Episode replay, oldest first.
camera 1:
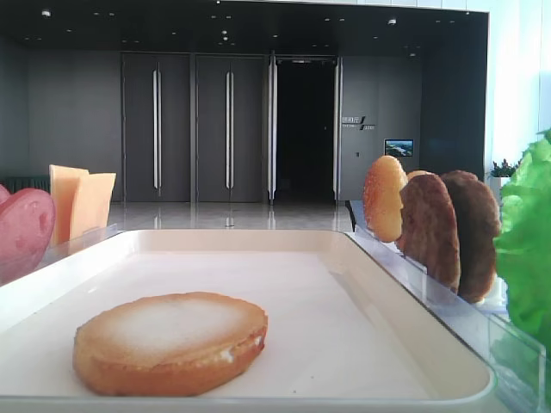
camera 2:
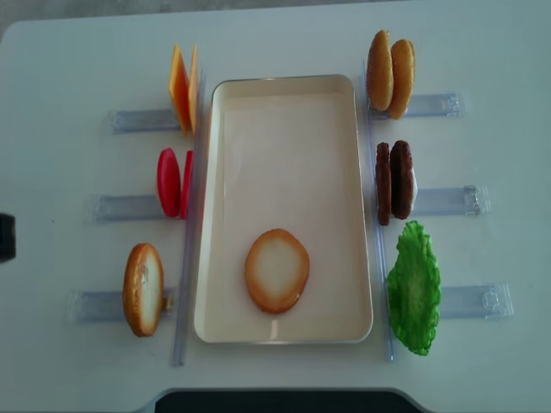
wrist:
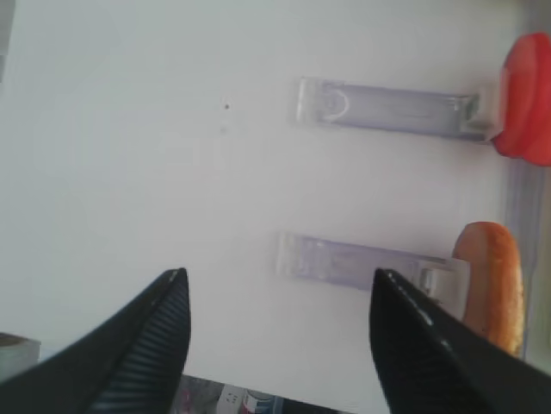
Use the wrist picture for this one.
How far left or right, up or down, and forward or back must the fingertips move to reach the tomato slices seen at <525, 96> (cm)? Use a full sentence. The displacement from the fingertips to the tomato slices seen at <525, 96> in the end-effector frame is 15.8 cm right, 2.6 cm up and 16.6 cm forward.
